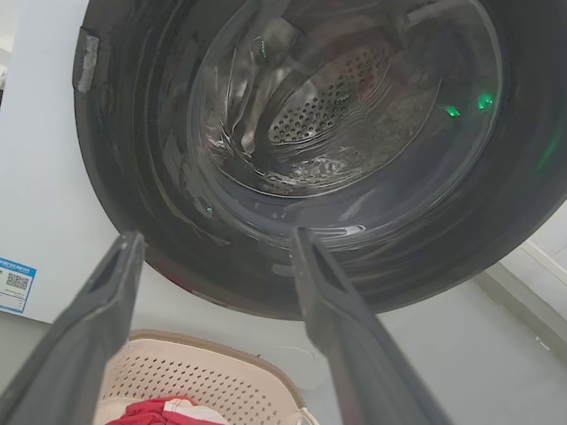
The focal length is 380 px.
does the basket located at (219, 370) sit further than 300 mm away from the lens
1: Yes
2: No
1: Yes

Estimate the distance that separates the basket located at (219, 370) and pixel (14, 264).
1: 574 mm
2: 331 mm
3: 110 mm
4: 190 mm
2: 331 mm

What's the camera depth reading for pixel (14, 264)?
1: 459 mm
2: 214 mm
1: 459 mm

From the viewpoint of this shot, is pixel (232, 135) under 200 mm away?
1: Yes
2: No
2: No

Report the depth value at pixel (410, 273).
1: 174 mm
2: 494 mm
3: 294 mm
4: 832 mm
2: 494 mm

